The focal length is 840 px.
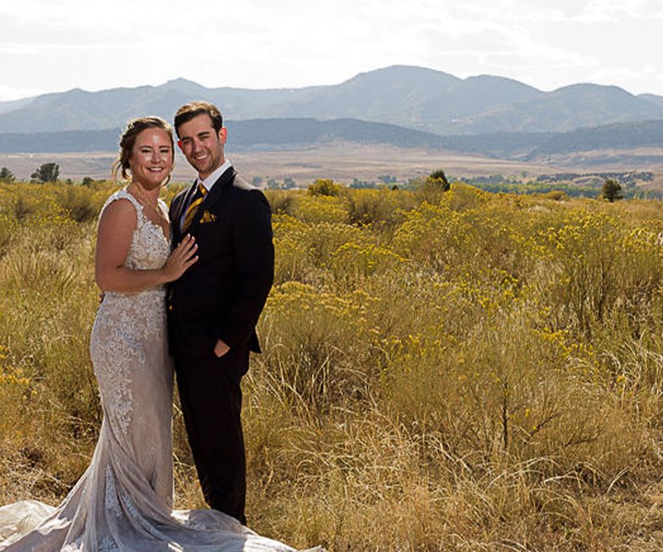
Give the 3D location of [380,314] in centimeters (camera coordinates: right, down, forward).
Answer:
(39, 31, 672)

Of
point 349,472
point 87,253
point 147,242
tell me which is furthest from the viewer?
point 87,253

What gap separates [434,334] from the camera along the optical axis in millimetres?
6188

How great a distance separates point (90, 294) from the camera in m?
7.91

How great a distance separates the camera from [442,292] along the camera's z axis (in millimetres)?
7476

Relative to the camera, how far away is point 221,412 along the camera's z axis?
4.04 metres

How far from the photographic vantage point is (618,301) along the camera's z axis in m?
7.29

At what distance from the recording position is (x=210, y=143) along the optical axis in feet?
12.6

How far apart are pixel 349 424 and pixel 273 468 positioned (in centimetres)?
64

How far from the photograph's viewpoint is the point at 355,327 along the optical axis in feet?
20.9

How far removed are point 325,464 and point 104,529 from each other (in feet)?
5.31

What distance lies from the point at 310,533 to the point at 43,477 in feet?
6.02

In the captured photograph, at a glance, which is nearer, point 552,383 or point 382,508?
point 382,508

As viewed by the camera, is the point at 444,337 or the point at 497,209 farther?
the point at 497,209

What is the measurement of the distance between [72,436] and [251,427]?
1292 millimetres

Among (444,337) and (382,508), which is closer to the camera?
(382,508)

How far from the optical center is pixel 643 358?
246 inches

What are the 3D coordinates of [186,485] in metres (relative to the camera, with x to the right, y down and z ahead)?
(-0.86, 1.24, 4.94)

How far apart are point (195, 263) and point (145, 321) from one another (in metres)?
0.38

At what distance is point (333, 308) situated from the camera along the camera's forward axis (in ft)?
20.3

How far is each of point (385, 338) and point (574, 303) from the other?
2.21 meters

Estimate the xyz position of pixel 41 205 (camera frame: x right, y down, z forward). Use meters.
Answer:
(-5.67, -1.37, 16.44)

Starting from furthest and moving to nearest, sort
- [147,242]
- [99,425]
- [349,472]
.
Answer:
1. [99,425]
2. [349,472]
3. [147,242]
